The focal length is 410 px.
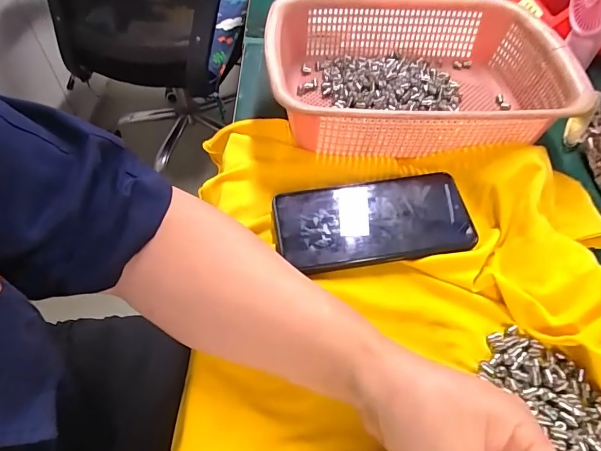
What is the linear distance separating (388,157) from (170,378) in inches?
12.36

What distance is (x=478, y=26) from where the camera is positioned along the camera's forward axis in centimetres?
48.5

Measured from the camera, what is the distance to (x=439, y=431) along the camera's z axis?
192 millimetres

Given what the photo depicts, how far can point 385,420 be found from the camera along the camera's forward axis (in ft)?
0.680

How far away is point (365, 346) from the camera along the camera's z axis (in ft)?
0.741

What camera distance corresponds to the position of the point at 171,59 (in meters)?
1.028

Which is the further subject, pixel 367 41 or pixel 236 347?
pixel 367 41

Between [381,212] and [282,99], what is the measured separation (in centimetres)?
12.6

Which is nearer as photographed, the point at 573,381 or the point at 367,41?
the point at 573,381

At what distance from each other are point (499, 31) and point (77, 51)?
1012 mm

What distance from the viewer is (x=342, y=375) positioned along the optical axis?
228 millimetres

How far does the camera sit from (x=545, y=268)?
0.314 m

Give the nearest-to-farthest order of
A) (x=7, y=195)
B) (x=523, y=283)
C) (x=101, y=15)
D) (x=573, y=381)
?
(x=7, y=195), (x=573, y=381), (x=523, y=283), (x=101, y=15)

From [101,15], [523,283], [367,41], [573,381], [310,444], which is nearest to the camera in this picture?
[310,444]

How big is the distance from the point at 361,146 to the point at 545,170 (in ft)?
0.509

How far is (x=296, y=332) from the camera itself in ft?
0.776

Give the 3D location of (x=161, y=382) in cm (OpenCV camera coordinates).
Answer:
(-14.2, 16.1, 41.5)

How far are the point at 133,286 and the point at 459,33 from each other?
0.461 meters

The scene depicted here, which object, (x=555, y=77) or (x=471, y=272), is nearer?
(x=471, y=272)

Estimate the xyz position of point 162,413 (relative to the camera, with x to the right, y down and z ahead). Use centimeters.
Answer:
(-13.8, 18.8, 40.6)

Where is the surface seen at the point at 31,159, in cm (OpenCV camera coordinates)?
(-14.2, -3.5, 21.5)

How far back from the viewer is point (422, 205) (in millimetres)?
354

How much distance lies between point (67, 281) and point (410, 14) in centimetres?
44.7
